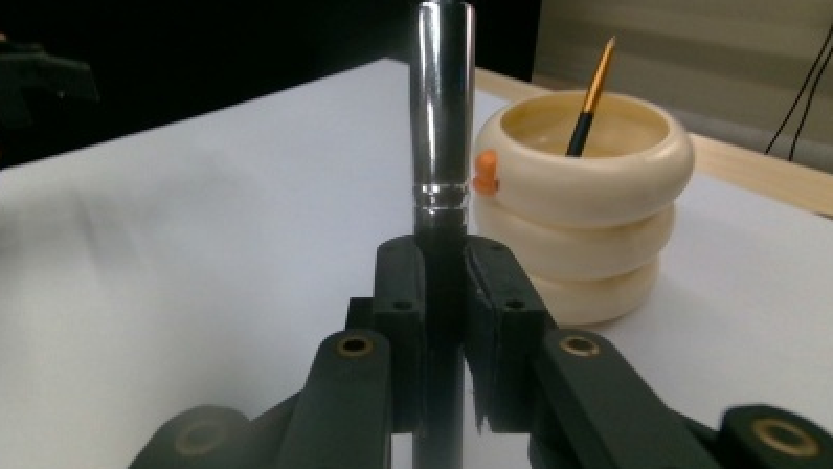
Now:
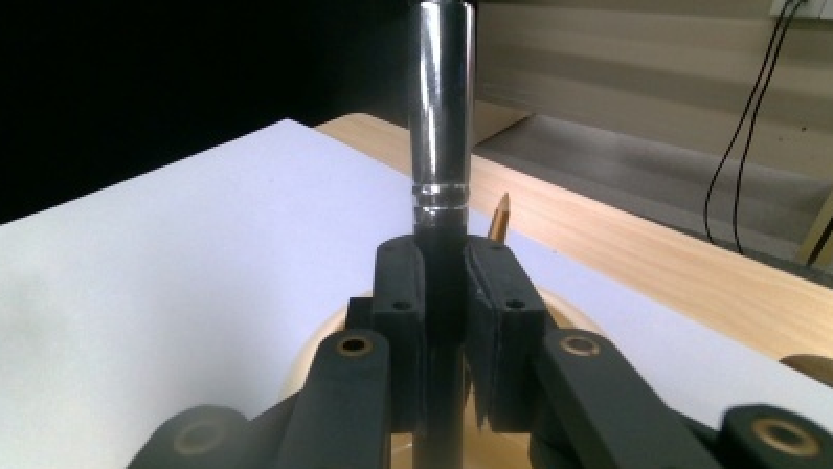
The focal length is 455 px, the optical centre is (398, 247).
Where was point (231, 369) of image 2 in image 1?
[382, 204]
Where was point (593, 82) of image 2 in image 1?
[649, 57]
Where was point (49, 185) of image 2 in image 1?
[166, 118]
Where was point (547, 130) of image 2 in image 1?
hidden
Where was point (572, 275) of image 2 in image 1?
hidden
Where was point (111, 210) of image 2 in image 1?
[257, 117]
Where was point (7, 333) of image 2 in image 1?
[209, 184]
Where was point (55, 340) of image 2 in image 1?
[246, 188]
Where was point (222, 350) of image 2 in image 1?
[373, 194]
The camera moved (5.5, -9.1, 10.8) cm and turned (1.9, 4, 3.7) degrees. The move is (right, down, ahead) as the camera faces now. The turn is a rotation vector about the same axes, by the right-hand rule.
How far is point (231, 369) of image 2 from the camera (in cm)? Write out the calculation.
Same point in image 1: (382, 204)
Lens distortion: small
With the camera's turn undone = (382, 204) rotated by (-1.9, -4, -3.7) degrees = (348, 221)
Disparity in y = 221 - 369 = -148 px
Pixels from centre = 221 - 247 = -26 px
Depth = (focal length · move down - pixels from centre · move ahead) / disparity = (455 · (-9.1) - (-26) · 10.8) / (-148) = (-4140.5 - (-280.8)) / (-148) = -3859.7 / (-148) = 26.1 cm
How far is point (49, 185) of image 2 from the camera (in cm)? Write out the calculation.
Same point in image 1: (166, 118)
Lens distortion: small
With the camera's turn undone = (166, 118) rotated by (-1.9, -4, -3.7) degrees = (119, 146)
Disparity in x = 119 - 49 = 70 px
Pixels from centre = 119 - 398 = -279 px
Depth = (focal length · move right - pixels from centre · move ahead) / disparity = (455 · 5.5 - (-279) · 10.8) / 70 = (2502.5 - (-3013.2)) / 70 = 5515.7 / 70 = 78.8 cm
